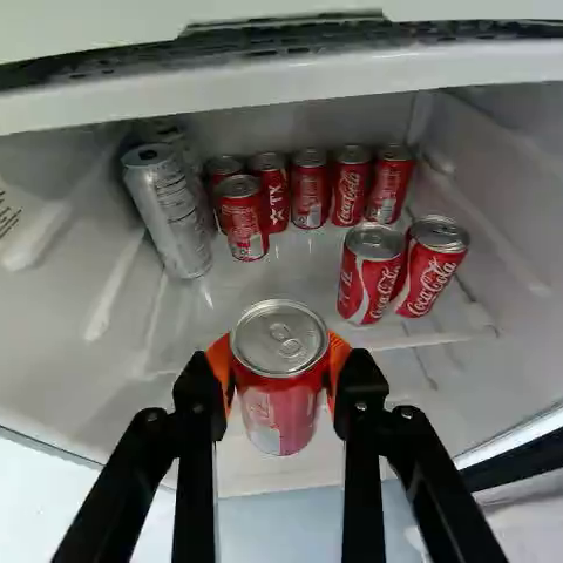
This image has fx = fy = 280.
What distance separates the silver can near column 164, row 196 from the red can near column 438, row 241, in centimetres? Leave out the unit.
27.1
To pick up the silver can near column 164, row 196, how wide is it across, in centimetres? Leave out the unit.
6.4
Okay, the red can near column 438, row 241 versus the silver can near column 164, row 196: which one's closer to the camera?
red can
